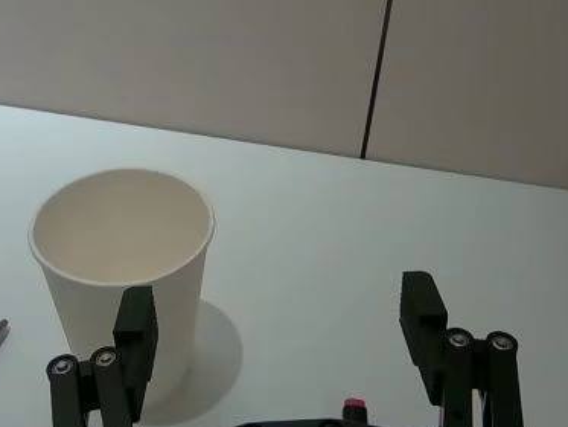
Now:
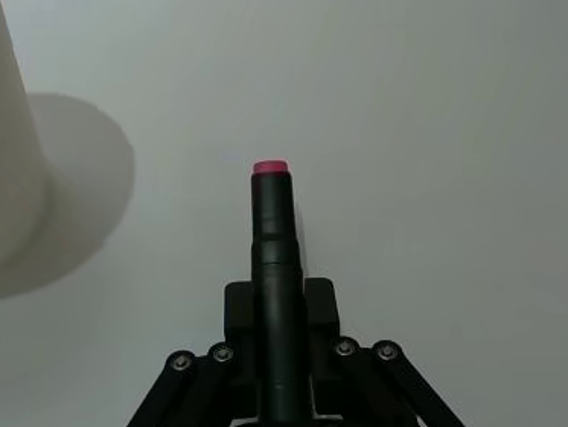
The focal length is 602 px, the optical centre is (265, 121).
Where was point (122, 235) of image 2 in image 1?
[234, 397]
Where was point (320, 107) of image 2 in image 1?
[368, 328]
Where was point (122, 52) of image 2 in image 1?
[238, 274]
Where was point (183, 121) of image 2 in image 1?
[276, 326]
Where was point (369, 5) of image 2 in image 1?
[405, 260]
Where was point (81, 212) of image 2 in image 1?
[208, 378]
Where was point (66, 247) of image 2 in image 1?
[198, 400]
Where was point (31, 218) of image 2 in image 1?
[182, 376]
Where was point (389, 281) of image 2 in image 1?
out of view
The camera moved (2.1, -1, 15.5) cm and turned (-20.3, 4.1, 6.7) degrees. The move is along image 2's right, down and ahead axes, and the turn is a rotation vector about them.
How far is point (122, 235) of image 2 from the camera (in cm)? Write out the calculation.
Match in image 1: (234, 397)
Lens distortion: small
With the camera's turn undone = (234, 397) rotated by (20.3, -4.1, -6.7) degrees = (213, 172)
Shift in x = 213 - 122 = 91 px
Pixels from centre = 213 - 265 = -52 px
Depth = (focal length * move right - pixels from centre * move ahead) / shift = (602 * 2.1 - (-52) * 15.5) / 91 = (1264.2 - (-806)) / 91 = 2070.2 / 91 = 22.7 cm
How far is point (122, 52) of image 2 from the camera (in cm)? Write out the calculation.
Match in image 1: (238, 274)
Lens distortion: small
With the camera's turn undone = (238, 274) rotated by (20.3, -4.1, -6.7) degrees = (201, 62)
Shift in x = 201 - 122 = 79 px
Pixels from centre = 201 - 265 = -64 px
Depth = (focal length * move right - pixels from centre * move ahead) / shift = (602 * 2.1 - (-64) * 15.5) / 79 = (1264.2 - (-992)) / 79 = 2256.2 / 79 = 28.6 cm
